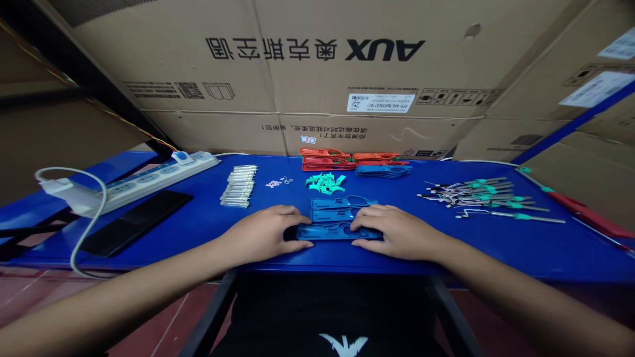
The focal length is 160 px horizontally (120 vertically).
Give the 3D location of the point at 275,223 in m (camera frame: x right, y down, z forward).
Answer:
(-0.066, 0.084, 0.225)

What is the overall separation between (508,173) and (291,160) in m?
0.656

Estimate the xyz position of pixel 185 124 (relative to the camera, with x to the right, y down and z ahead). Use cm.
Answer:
(-37.9, -19.8, 44.1)

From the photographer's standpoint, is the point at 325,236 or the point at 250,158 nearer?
the point at 325,236

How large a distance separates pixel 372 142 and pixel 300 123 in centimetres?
21.8

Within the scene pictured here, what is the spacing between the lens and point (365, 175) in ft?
1.411

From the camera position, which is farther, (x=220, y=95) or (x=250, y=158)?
(x=250, y=158)

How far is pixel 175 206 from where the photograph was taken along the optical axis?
0.340 m

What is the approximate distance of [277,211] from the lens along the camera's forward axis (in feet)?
0.834

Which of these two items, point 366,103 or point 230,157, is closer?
point 366,103

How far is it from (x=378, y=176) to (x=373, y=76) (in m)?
0.287

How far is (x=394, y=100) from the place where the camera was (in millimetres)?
358

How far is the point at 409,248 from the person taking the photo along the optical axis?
0.708 feet

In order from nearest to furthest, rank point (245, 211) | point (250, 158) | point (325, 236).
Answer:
point (325, 236) < point (245, 211) < point (250, 158)

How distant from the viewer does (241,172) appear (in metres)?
0.430

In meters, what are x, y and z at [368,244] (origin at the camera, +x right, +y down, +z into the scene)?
(0.075, 0.141, 0.259)

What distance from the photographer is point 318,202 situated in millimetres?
356

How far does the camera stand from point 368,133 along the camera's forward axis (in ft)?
1.446

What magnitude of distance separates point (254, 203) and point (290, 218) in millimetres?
146

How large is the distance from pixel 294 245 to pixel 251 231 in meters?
0.076

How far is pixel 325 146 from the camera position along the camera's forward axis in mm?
479

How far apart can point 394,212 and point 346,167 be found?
0.770 feet

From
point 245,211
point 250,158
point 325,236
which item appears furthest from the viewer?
point 250,158
